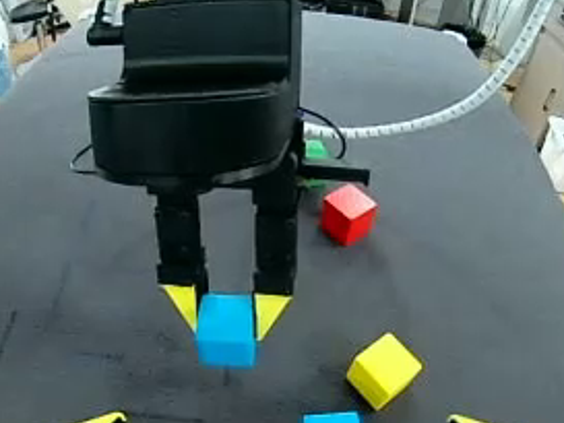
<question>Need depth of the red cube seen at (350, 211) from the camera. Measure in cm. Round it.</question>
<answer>The depth is 32cm.</answer>
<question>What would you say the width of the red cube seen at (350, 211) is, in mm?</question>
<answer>That'd be about 44mm.</answer>
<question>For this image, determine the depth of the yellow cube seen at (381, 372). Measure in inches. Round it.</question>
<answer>That's 10in.</answer>
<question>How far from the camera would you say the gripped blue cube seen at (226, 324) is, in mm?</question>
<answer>Roughly 232mm.</answer>
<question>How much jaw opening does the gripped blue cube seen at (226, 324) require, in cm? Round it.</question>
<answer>Roughly 3cm.</answer>
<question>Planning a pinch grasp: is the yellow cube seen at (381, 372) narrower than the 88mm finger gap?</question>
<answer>Yep</answer>
